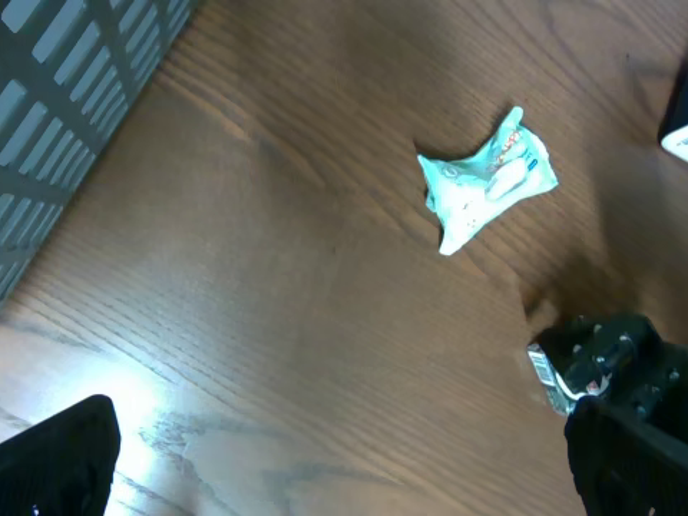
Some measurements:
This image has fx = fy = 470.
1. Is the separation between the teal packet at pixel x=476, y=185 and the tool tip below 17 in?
yes
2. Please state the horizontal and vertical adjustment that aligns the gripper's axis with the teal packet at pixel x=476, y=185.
right by 4.1 in, then down by 1.3 in
